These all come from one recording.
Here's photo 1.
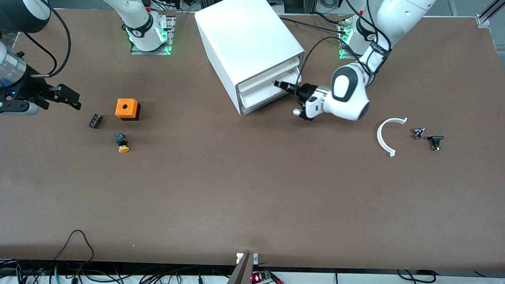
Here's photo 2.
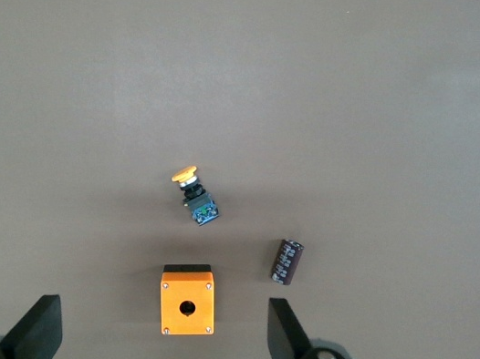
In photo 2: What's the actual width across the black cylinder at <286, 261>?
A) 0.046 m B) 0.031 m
B) 0.031 m

